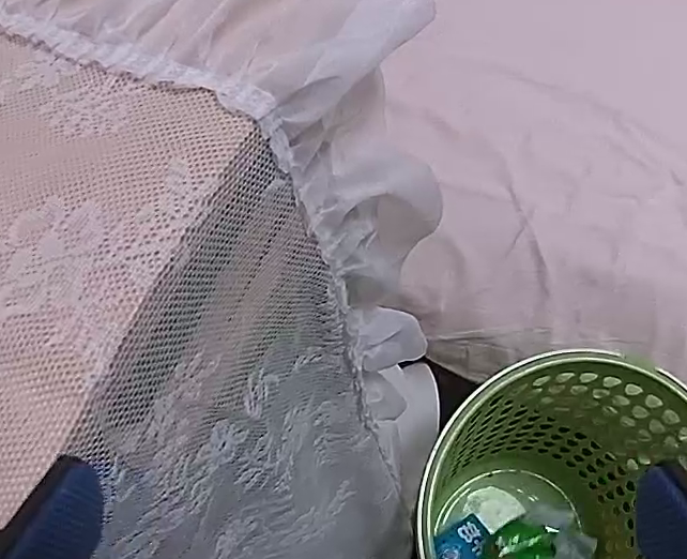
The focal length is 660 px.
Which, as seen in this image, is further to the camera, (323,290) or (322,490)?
(322,490)

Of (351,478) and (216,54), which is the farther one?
(351,478)

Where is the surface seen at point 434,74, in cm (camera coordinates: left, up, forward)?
(-9.3, 21.2, 65.5)

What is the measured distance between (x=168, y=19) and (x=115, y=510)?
0.19m

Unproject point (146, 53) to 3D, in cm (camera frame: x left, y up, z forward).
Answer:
(7.8, 8.9, 24.2)

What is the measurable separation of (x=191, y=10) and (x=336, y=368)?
0.632 ft

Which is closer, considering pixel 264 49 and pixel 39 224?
pixel 39 224

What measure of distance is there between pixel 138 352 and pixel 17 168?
0.09m

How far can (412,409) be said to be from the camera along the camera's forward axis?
0.56m

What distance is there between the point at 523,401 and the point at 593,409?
0.07 metres

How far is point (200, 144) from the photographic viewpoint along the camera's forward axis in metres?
0.22

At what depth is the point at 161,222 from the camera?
20.9cm

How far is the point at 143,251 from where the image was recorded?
20.4 centimetres

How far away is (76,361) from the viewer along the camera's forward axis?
18.8cm

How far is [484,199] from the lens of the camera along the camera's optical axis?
1.924 ft

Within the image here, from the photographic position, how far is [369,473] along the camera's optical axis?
1.438ft

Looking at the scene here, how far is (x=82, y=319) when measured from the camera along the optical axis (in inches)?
7.66
